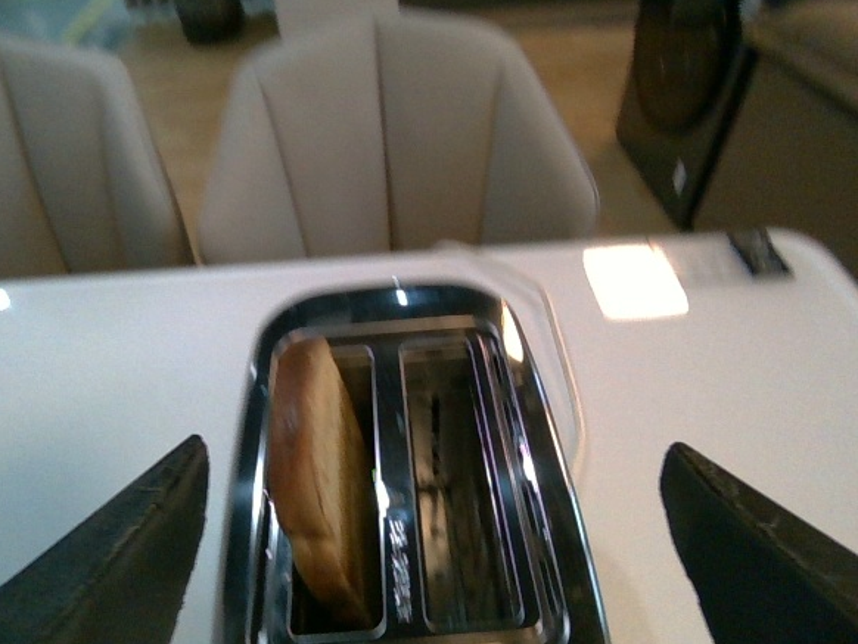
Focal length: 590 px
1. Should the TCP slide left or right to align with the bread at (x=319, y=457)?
left
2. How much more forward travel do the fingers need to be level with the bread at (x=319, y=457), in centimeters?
10.2
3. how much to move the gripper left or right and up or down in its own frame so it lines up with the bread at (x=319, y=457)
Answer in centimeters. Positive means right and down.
(-3.5, 9.3)
